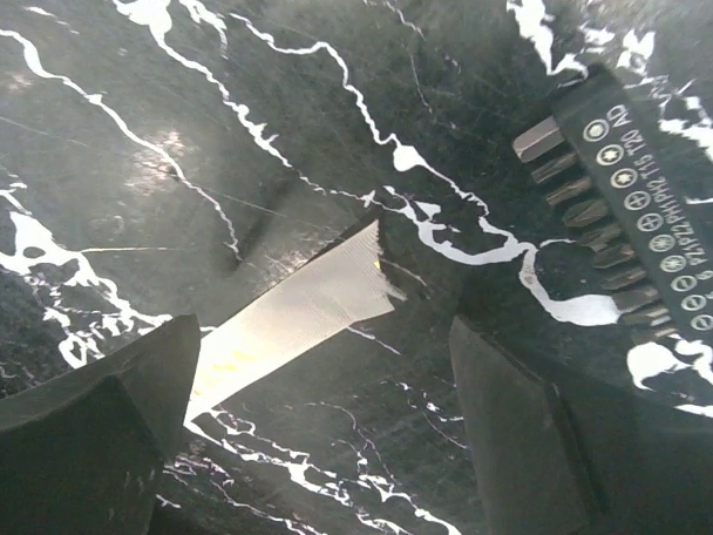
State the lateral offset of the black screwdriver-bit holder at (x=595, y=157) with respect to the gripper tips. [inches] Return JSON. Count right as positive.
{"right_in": 2.6}
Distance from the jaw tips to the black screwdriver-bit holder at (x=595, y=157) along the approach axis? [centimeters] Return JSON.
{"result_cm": 0.6}
